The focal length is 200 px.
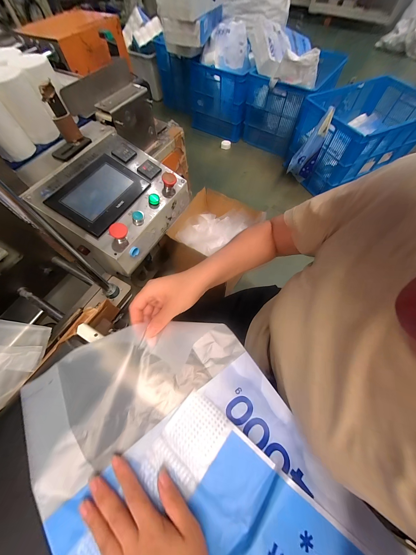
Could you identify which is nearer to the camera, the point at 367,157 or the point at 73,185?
the point at 73,185

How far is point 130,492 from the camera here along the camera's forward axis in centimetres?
22.9

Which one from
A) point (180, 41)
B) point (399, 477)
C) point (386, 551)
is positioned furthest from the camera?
point (180, 41)

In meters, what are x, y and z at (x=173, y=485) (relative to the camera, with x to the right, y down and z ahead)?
(-0.042, 0.250, 0.238)

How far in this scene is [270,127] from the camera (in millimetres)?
1805

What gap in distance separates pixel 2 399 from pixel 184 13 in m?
2.413

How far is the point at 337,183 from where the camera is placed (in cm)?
147.0

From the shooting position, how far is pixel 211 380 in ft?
0.948

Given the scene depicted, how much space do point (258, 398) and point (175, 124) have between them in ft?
3.339

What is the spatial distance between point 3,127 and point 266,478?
2.706ft

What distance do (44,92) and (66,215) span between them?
0.898 feet

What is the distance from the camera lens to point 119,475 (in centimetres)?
23.9

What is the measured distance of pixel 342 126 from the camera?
4.062 feet

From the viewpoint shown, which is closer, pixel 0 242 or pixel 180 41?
pixel 0 242

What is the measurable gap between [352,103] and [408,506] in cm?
232.6

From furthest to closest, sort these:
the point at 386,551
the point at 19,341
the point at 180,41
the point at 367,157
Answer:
the point at 180,41 > the point at 367,157 > the point at 19,341 > the point at 386,551

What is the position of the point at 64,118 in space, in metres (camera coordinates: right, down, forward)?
(-0.357, -0.393, 0.492)

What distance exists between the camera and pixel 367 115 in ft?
5.422

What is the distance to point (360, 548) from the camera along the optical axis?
21.8 cm

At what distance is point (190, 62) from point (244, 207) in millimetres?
1799

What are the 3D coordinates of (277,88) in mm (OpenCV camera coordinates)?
(548, -1480, 1554)

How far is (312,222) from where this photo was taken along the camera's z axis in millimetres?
277

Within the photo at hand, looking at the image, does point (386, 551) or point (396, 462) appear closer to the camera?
point (396, 462)
